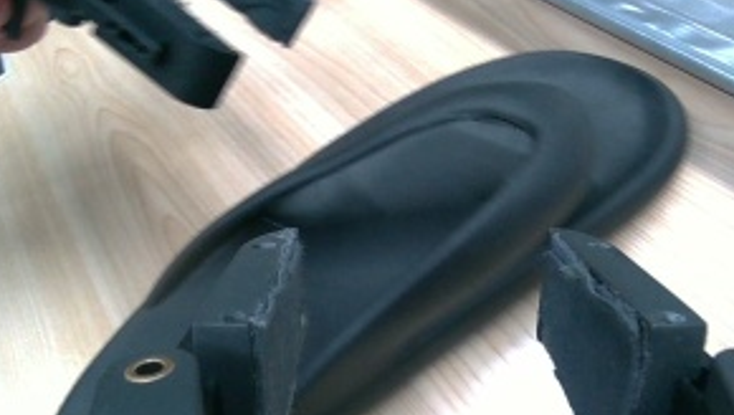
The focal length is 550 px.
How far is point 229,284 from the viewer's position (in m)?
0.080

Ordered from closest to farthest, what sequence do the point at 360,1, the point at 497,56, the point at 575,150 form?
the point at 575,150 → the point at 497,56 → the point at 360,1

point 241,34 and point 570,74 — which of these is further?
point 241,34

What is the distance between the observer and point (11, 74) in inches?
16.00

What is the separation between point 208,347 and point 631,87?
0.223 meters

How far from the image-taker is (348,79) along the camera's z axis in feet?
1.021

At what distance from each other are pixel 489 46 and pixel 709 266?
159 mm

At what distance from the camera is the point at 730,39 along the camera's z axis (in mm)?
256

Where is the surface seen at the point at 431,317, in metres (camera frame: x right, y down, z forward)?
(0.021, 0.036, 0.178)

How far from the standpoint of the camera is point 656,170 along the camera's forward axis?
20.8cm

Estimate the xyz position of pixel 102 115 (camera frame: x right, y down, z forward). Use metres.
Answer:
(-0.165, -0.057, 0.349)

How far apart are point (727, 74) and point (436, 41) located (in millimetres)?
143

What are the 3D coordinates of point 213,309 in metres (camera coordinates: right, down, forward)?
(-0.020, 0.014, 0.072)

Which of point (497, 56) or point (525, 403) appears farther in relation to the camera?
point (497, 56)

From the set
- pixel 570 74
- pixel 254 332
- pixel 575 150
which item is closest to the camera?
pixel 254 332

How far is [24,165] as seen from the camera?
340 millimetres

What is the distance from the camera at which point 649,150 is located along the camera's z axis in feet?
0.696

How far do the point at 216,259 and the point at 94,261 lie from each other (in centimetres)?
10.0

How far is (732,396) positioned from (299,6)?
0.185m

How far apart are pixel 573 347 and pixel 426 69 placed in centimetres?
23.5

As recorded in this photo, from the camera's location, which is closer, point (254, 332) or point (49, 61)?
point (254, 332)

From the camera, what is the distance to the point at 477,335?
0.205 meters

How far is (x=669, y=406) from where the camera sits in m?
0.070
